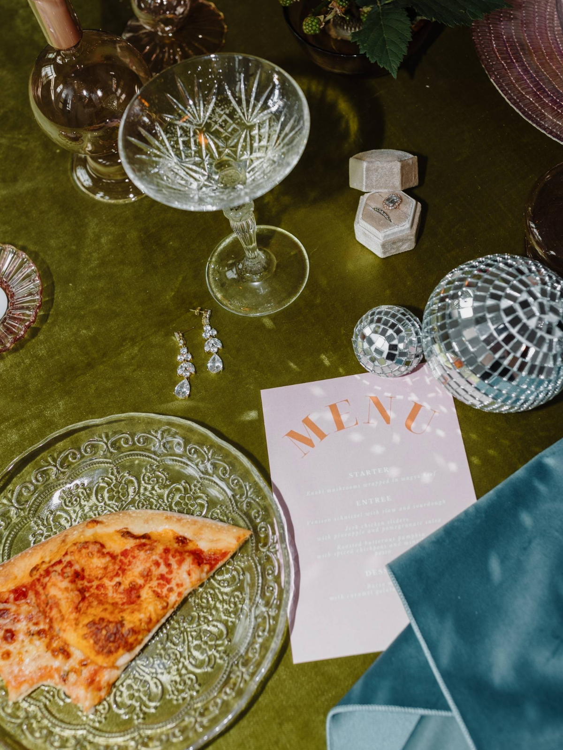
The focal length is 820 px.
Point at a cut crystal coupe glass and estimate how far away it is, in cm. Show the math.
Pixel: (225, 166)
Edges: (191, 60), (270, 312)
Apparent size = √((270 − 191)² + (312 − 60)²) = 264 px
Actual size ≈ 15.6 cm
Distance = focal length × actual size / apparent size = 820 × 15.6 / 264 = 48.5 cm
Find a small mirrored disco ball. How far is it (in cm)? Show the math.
Pixel: (388, 341)
Edges: (375, 307), (401, 374)
Apparent size = √((401 − 375)² + (374 − 307)²) = 72 px
Actual size ≈ 4.3 cm
Distance = focal length × actual size / apparent size = 820 × 4.3 / 72 = 49.0 cm
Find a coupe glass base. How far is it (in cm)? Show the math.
Pixel: (268, 285)
Edges: (209, 288), (308, 258)
Apparent size = √((308 − 209)² + (288 − 258)²) = 103 px
Actual size ≈ 6.8 cm
Distance = focal length × actual size / apparent size = 820 × 6.8 / 103 = 54.1 cm
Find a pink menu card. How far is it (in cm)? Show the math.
Pixel: (359, 497)
Edges: (332, 657), (381, 378)
Apparent size = √((381 − 332)² + (657 − 378)²) = 283 px
Actual size ≈ 17.2 cm
Distance = focal length × actual size / apparent size = 820 × 17.2 / 283 = 49.8 cm
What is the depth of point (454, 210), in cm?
54.2
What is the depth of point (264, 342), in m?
0.527
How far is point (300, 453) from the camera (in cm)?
50.3
